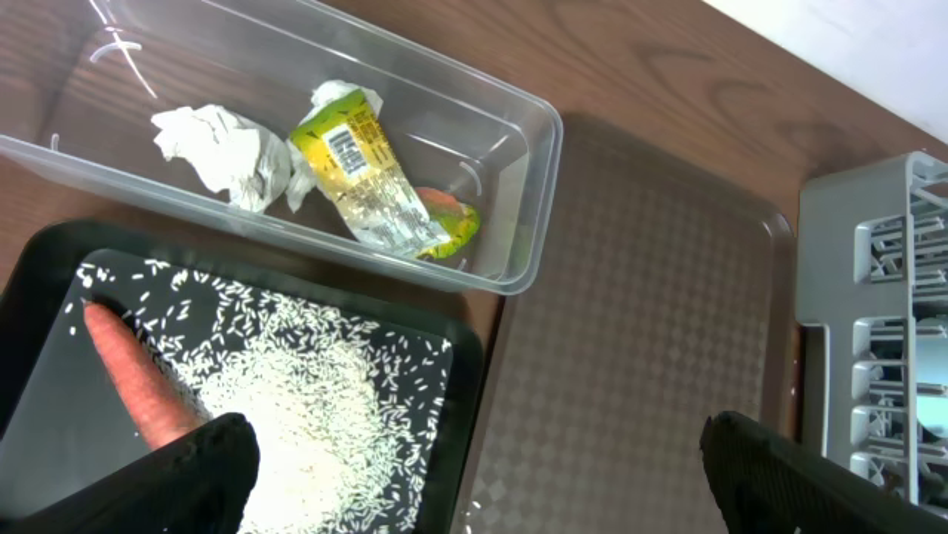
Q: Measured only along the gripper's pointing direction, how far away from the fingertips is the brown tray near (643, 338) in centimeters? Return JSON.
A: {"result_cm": 28.9}
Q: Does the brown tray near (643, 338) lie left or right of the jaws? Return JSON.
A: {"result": "right"}
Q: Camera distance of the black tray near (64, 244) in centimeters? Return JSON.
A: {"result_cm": 29.2}
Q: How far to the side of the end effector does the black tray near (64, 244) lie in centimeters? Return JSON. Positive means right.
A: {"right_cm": -25.4}
